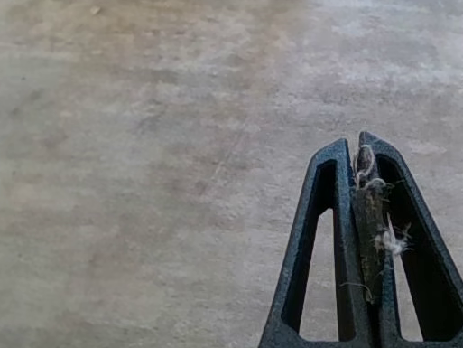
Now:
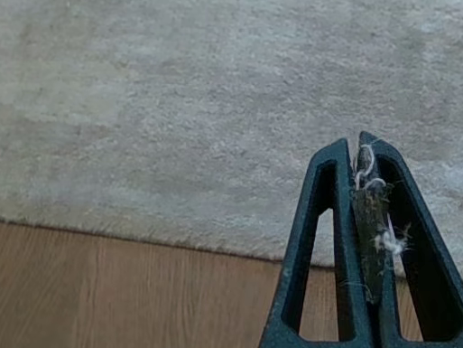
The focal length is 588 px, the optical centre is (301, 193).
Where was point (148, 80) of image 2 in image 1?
[181, 295]
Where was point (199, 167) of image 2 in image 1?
out of view
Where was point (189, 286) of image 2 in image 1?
out of view
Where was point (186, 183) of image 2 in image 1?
out of view
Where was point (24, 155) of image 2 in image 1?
out of view
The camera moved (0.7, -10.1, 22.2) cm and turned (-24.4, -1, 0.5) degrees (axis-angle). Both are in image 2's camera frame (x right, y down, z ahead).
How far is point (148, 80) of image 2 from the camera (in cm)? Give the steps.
Match in image 1: (181, 295)
Lens distortion: small
With the camera's turn undone = (181, 295) rotated by (24.4, 1, -0.5) degrees = (190, 41)
Disparity in x = 190 - 148 = 42 px
Pixels from centre = 190 - 301 = -111 px
Depth = (focal length · move right - pixels from centre · move ahead) / disparity = (588 · 0.7 - (-111) · 22.2) / 42 = (411.6 - (-2464.2)) / 42 = 2875.8 / 42 = 68.5 cm
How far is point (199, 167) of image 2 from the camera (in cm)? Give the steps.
Match in image 1: out of view, so can't triangulate
Estimated depth ≈ 65.9 cm
